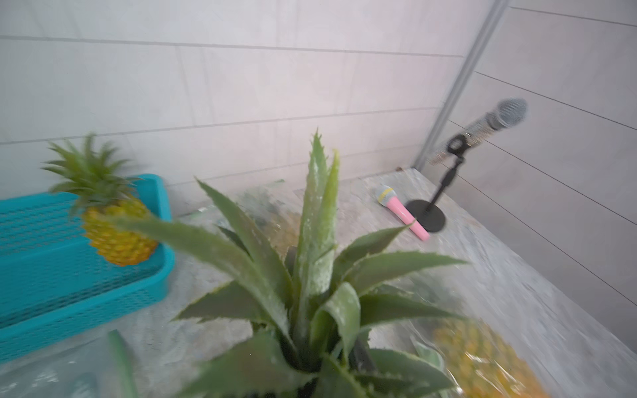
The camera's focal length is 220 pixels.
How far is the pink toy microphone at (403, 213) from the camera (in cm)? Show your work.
True size ~ 18.7 cm
Edges: (377, 187), (428, 238)
Size in pixels = sqrt((428 - 377)**2 + (238 - 187)**2) = 72 px
Depth = focal length * true size / size in pixels = 220 * 18.7 / 72 = 57.1 cm
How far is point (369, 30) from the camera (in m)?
0.468
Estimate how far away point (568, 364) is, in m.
0.398
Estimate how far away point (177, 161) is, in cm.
47.7
